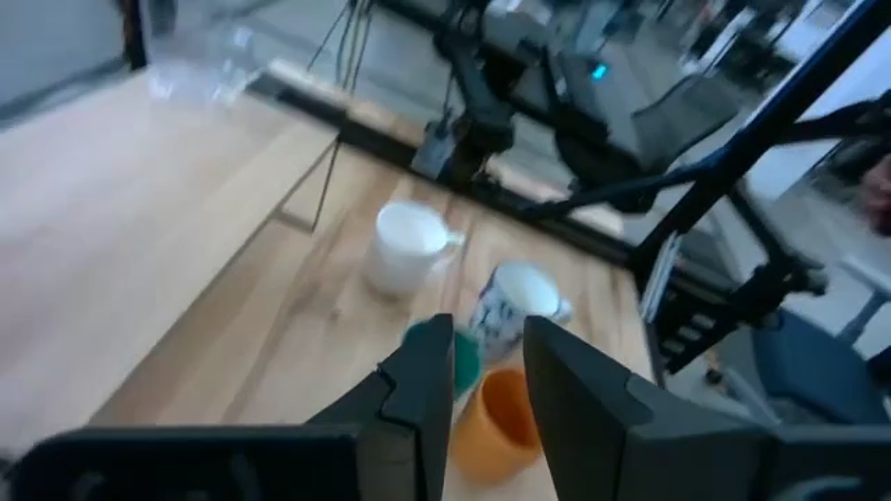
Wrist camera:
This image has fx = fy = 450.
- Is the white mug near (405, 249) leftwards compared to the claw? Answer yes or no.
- yes
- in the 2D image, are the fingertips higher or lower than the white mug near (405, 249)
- The fingertips are lower in the 2D image.
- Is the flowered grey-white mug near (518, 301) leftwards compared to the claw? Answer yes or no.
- no
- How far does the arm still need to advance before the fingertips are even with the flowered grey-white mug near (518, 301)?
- 38 cm.
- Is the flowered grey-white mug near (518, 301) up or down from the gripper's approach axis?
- Move down.
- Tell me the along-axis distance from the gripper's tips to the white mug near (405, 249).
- 42 cm more.
